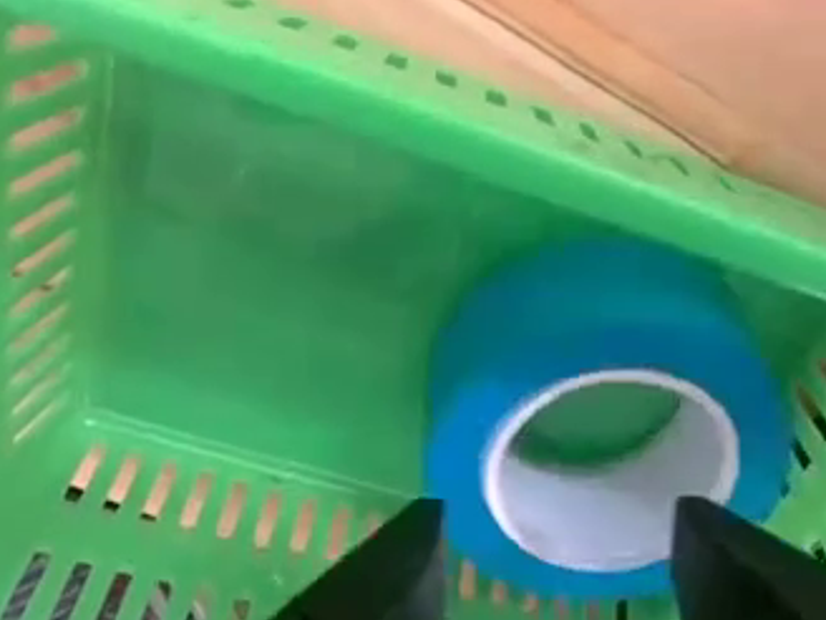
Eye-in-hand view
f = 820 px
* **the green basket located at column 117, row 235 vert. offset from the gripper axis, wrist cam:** up: 3.2 centimeters
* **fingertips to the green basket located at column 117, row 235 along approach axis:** 4.2 centimeters
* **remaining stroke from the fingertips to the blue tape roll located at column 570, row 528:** 2.7 centimeters
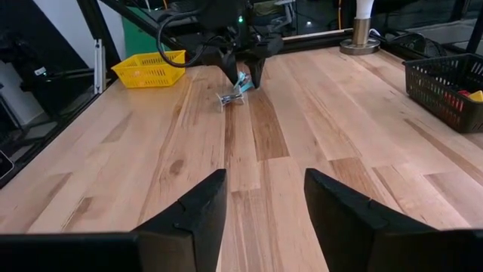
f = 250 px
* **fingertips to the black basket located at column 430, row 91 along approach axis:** 25.6 centimeters
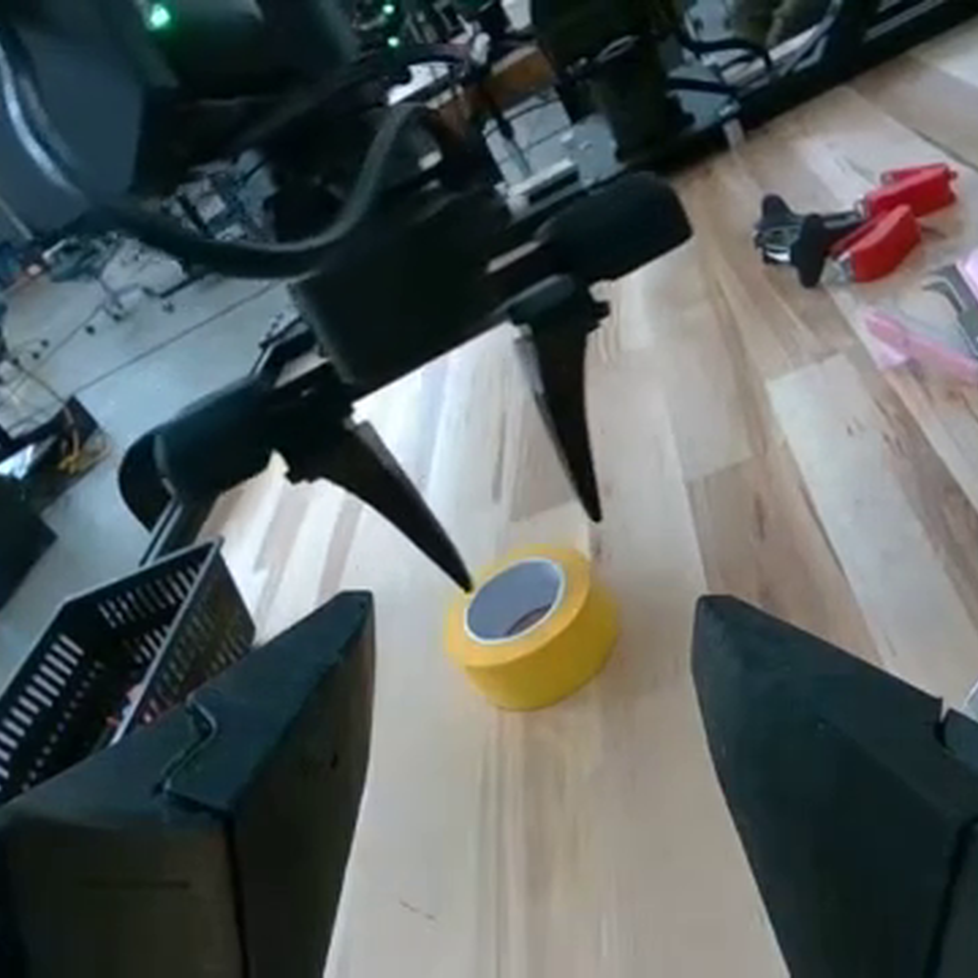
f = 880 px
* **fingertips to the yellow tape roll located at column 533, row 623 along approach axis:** 18.7 centimeters
